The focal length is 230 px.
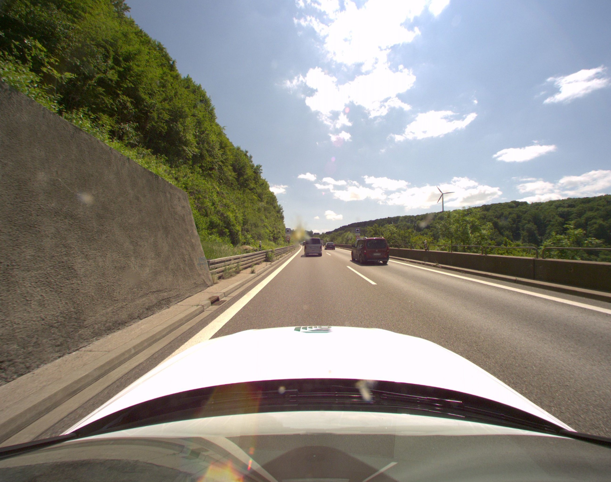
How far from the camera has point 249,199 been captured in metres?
31.1

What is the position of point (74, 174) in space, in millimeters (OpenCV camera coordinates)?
(-3807, -1047, 3705)

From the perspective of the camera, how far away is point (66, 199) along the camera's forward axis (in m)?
3.48

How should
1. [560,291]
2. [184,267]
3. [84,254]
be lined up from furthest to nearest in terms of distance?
[560,291] → [184,267] → [84,254]

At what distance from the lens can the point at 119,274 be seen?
4.00 m

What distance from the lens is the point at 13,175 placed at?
2901 millimetres

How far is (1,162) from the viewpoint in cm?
281

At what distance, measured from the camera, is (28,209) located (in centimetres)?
294

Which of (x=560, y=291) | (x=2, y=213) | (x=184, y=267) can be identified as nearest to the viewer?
(x=2, y=213)

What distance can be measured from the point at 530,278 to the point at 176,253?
11451 mm

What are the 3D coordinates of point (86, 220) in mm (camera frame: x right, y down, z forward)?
(-3618, -310, 3710)

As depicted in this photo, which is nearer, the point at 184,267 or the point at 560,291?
the point at 184,267

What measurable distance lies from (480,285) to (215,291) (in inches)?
331

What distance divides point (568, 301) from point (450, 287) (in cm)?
258

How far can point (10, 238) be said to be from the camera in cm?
270

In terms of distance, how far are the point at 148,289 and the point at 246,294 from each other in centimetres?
258

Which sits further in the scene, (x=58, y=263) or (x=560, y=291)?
(x=560, y=291)

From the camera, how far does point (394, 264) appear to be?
1463cm

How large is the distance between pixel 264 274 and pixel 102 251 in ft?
23.2

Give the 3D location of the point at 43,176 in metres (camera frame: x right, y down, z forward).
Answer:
(-3.77, -0.89, 3.23)

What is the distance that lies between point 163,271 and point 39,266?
233 cm

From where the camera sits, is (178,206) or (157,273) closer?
(157,273)

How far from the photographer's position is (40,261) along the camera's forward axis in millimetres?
2913
